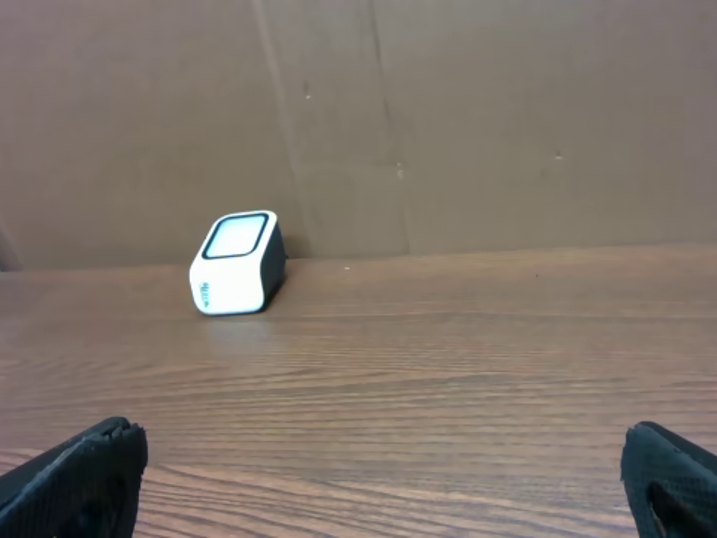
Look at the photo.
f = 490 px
| dist the spot at pixel (369, 332) to the spot at pixel (607, 459) (centimeters) | 25 |
| spatial distance the spot at pixel (141, 374) to the spot at pixel (601, 432) (centimeters) | 43 |
| farther from camera (the spot at pixel (508, 464) vs the spot at pixel (306, 115)) | spot at pixel (306, 115) |
| the spot at pixel (601, 432) camera range (centimeters) | 32 |
| farther from viewpoint the spot at pixel (607, 459) vs the spot at pixel (141, 374) | spot at pixel (141, 374) |
| sensor-to-spot at pixel (418, 304) distance (centimeters) | 53 |
| distance the spot at pixel (418, 304) to the spot at pixel (306, 115) (centimeters) | 29 |
| the spot at pixel (369, 332) camera depth (centimeters) | 50 |
